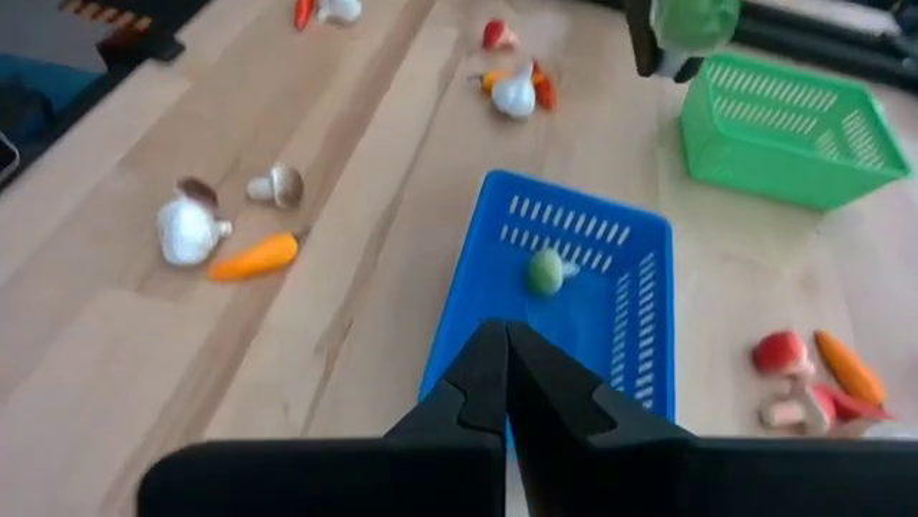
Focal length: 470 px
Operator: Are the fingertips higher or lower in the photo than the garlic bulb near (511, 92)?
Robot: Lower
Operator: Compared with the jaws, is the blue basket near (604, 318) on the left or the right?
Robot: Right
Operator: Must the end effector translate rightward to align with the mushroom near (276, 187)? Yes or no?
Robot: No
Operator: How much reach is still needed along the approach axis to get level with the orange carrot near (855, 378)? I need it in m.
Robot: 0.150 m
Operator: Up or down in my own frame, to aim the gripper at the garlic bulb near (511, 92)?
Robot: Up
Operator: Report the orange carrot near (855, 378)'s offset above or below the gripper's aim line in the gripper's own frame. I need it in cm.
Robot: 11.4 cm down
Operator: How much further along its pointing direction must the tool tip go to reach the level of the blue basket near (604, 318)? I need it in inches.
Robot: 6.6 in
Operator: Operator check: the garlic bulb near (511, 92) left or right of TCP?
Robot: Right
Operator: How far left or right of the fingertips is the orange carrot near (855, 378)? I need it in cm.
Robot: 23.5 cm right
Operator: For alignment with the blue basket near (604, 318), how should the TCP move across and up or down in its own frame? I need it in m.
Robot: 0.079 m right and 0.080 m down
